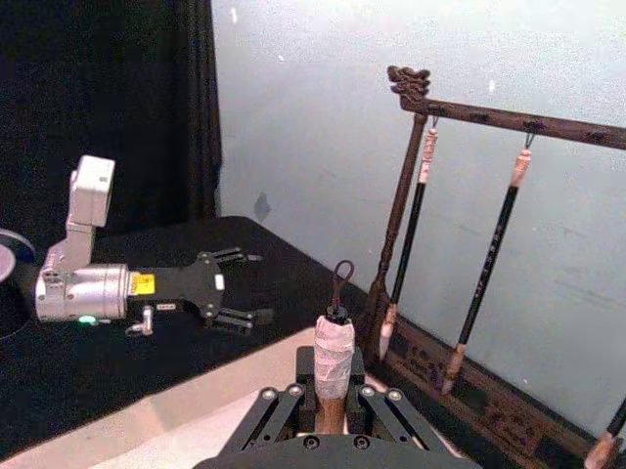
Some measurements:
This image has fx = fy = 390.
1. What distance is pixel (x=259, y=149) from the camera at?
That's 34.4in.
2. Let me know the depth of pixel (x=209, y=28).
Somewhere near 35.5in.
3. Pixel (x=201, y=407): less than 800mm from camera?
Yes
